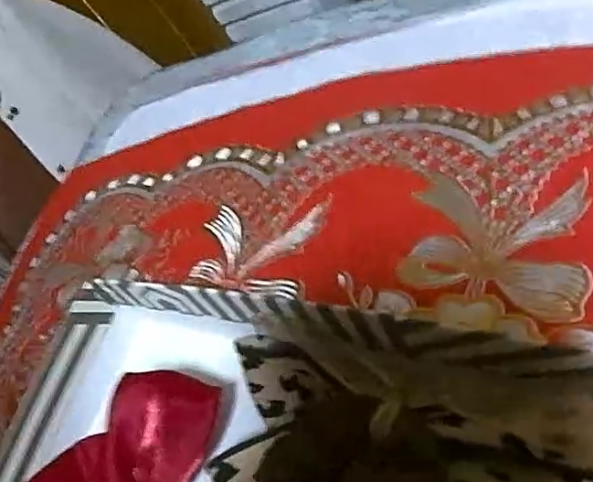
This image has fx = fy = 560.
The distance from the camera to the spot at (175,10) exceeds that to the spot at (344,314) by 80 cm.
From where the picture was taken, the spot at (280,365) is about 16 cm away.
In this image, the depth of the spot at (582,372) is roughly 12 cm.
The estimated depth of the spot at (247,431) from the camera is 18 cm.
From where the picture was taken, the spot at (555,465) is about 12 cm away.
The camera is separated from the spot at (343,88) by 30 cm.
